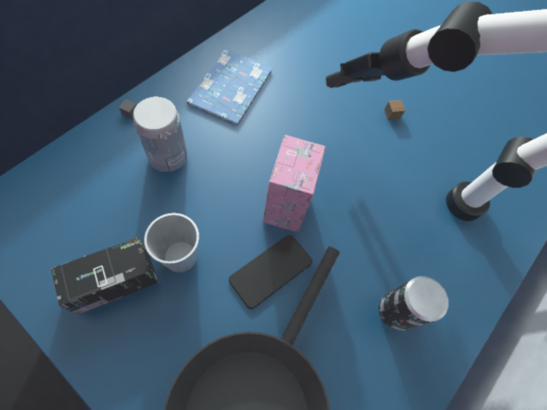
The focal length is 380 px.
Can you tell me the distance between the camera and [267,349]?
0.604 metres

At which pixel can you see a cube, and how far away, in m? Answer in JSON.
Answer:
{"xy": [127, 108], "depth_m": 0.764}

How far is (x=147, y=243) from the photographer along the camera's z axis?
0.577 m

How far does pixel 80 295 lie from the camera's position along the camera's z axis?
0.559m

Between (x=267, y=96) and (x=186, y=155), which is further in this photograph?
(x=267, y=96)

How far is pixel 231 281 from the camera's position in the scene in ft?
2.140

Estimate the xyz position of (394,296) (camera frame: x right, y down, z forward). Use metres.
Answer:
(0.191, 0.145, 0.596)

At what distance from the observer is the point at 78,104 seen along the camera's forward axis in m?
0.886

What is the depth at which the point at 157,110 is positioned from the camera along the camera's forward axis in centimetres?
63.3

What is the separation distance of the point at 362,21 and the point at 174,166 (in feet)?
2.060

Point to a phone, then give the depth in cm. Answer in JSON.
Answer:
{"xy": [270, 272], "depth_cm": 66.5}

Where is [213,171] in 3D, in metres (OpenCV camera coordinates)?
(-0.119, -0.067, 0.750)

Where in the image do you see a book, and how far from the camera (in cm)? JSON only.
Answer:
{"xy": [230, 86], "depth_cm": 83.0}

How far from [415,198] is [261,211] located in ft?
1.034

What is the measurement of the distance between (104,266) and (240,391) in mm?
285

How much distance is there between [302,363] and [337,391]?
80 millimetres

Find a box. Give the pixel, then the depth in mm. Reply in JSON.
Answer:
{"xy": [103, 276], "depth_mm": 573}

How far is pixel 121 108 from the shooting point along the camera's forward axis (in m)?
0.764

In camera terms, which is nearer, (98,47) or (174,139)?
(174,139)

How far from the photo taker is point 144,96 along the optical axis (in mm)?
812

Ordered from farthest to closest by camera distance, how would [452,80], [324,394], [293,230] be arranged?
[452,80], [293,230], [324,394]
